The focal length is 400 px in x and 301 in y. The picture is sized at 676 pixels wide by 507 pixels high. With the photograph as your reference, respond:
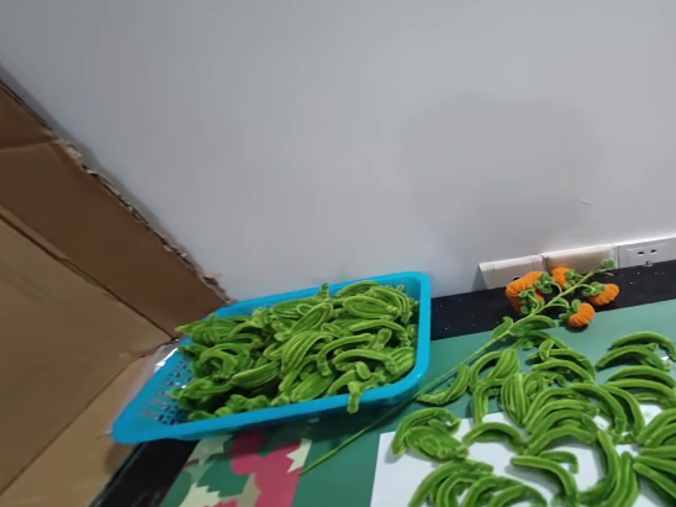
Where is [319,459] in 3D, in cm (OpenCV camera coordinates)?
(-0.8, 23.5, 39.6)

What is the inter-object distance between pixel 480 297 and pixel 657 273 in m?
0.235

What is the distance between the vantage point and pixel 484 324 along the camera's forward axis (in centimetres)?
46.1

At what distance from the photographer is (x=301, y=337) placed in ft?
1.391

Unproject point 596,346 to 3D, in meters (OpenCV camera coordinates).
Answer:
(0.252, 0.131, 0.352)

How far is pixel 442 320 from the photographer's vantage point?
0.498 m

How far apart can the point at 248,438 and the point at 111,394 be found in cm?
22.5

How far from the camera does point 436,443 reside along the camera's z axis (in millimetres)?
343

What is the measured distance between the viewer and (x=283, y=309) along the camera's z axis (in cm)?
47.3

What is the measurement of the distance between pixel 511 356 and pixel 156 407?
0.351 metres

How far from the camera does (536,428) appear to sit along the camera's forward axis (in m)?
0.301

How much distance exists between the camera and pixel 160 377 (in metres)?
0.522

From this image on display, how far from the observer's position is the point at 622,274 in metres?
0.427

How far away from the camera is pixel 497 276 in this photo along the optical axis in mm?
487

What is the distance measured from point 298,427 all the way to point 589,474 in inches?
10.83

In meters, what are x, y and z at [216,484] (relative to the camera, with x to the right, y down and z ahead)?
(-0.090, 0.262, 0.431)

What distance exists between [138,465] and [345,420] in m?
0.194

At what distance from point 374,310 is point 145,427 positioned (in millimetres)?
227
